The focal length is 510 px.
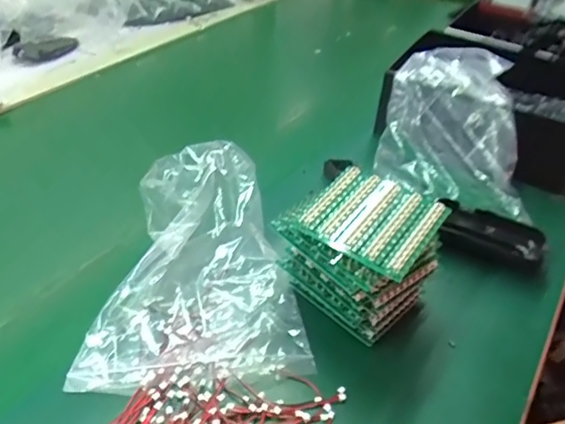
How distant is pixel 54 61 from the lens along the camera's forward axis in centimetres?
84.0

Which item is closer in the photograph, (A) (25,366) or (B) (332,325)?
(B) (332,325)

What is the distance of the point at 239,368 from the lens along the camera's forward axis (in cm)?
38.2

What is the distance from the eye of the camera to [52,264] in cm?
92.5

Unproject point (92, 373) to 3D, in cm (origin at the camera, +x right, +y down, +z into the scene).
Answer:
(-13.6, 11.5, 36.3)

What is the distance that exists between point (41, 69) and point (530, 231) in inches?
29.25

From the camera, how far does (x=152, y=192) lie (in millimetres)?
447

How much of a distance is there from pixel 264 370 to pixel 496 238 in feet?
0.896

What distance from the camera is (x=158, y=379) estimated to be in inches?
14.20

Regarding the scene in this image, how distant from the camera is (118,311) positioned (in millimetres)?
405

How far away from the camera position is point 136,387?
0.360m

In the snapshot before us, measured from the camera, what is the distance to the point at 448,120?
22.51 inches

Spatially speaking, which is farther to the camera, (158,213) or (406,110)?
(406,110)

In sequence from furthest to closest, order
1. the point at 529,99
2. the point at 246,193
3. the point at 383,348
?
the point at 529,99 → the point at 246,193 → the point at 383,348

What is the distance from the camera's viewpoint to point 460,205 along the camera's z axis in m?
0.532

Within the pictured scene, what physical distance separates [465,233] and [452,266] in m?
0.046

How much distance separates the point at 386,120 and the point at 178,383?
15.01 inches

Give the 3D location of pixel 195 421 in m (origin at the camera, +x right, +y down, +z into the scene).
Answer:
(-0.058, 0.141, 0.343)

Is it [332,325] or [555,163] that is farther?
[555,163]

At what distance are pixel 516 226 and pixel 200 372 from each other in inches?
13.61

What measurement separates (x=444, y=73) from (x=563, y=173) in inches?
12.58

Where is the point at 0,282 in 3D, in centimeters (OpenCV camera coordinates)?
(-50.0, 12.5, 90.1)

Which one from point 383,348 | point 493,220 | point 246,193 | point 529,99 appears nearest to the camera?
point 383,348
